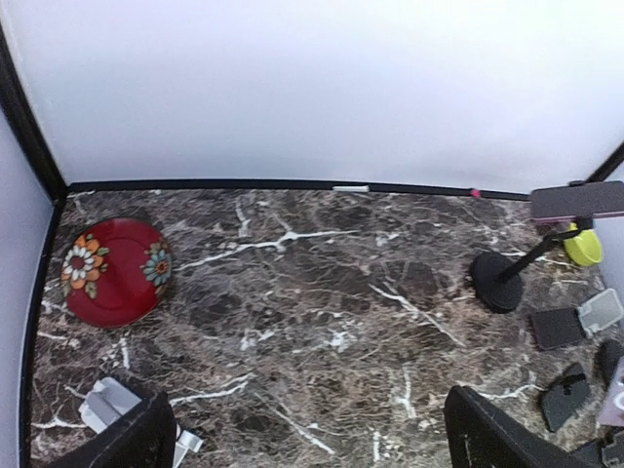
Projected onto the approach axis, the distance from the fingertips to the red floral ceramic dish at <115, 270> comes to 27 centimeters.
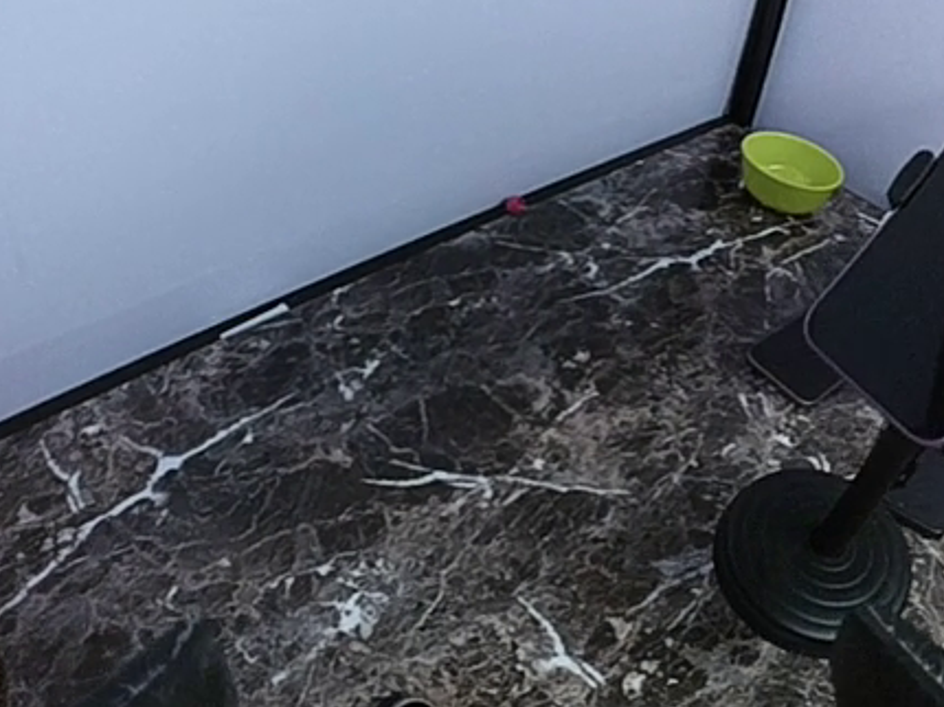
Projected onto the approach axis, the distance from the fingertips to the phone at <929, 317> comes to 14 centimeters.
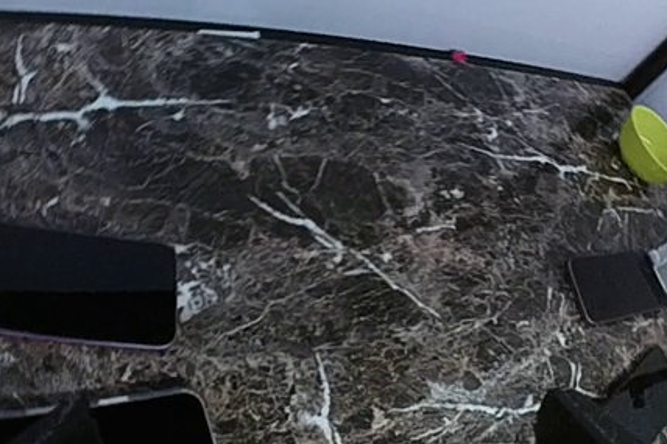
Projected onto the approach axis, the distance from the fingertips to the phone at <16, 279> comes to 16 centimeters.
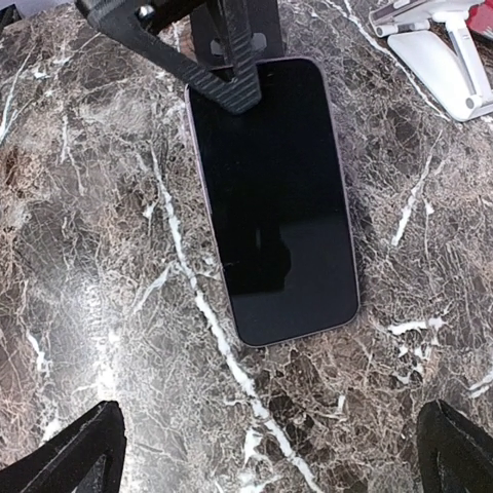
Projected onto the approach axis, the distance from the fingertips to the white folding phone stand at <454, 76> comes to 24 centimeters.
